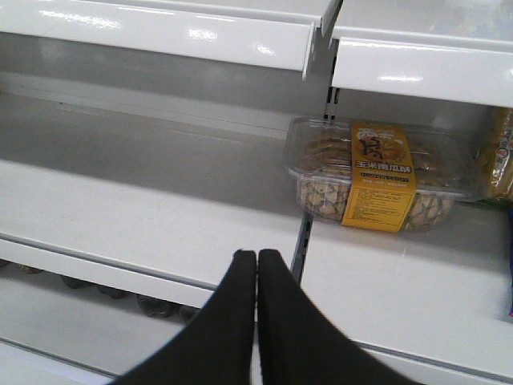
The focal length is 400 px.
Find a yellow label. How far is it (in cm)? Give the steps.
Position in the image: (383, 188)
Edge pixels: (352, 174), (415, 180)
Apparent span = sqrt((415 - 352)**2 + (180 - 174)**2) = 63 px
Physical span ~ 7.3 cm
Distance = focal length * physical span / apparent span = 400 * 7.3 / 63 = 46.3 cm
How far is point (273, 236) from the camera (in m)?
0.52
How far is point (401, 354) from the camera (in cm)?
38.9
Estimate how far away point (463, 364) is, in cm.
37.6
